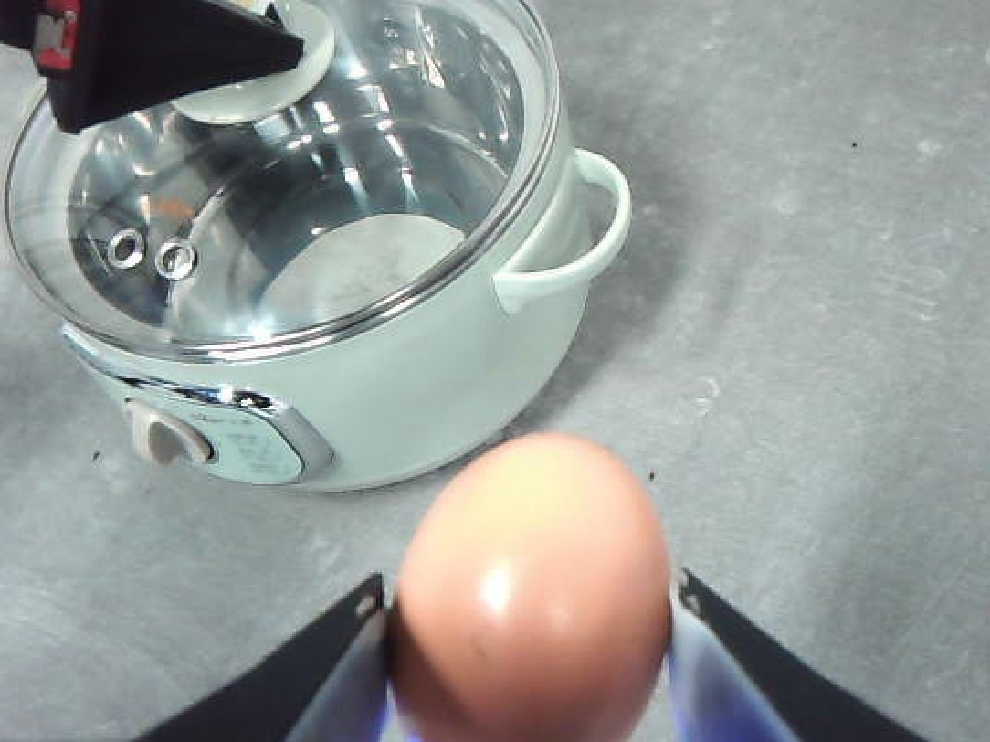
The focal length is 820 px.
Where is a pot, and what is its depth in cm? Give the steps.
Position in the image: (369, 395)
Endpoints: (75, 352), (568, 130)
Size in the image = √((568 - 75)² + (352 - 130)²) = 541 px
Physical size ≈ 21.8 cm
Depth = focal length · physical size / size in the image = 820 · 21.8 / 541 = 33.0 cm
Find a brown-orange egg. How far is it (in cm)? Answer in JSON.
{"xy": [528, 613], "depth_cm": 10.6}
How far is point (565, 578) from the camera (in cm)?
10.9
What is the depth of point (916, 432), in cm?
39.0
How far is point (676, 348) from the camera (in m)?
0.43
